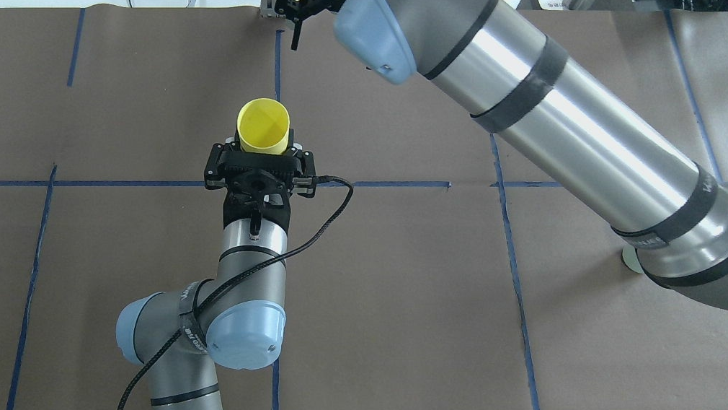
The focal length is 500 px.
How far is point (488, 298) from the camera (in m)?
0.826
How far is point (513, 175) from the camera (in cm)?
90.2
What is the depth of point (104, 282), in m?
0.828
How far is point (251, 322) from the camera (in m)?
0.483
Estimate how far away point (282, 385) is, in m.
0.777
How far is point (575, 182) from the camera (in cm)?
40.2
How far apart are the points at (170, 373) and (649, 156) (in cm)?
46.9
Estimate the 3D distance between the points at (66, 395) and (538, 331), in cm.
74.4
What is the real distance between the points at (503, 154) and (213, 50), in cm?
58.9
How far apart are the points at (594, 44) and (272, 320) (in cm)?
95.2
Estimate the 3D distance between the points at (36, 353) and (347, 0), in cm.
69.8
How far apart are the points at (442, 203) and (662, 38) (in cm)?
61.1
